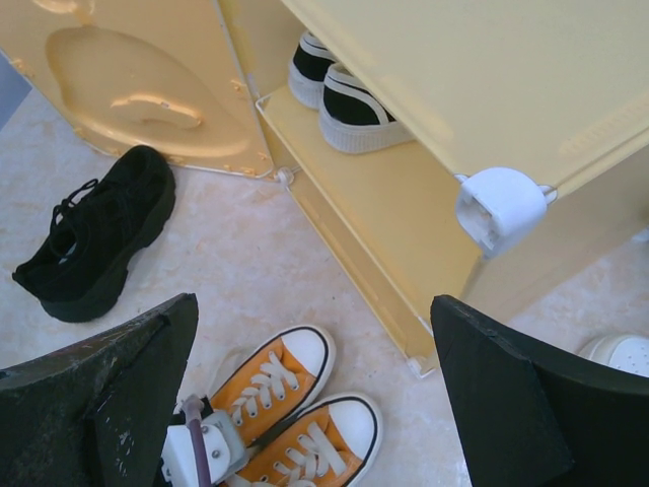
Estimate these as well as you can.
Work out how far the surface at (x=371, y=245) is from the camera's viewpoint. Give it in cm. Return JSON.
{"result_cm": 37.2}
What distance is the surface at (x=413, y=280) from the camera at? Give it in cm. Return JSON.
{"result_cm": 35.0}
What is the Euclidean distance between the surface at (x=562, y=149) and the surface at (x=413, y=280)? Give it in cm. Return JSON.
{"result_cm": 20.2}
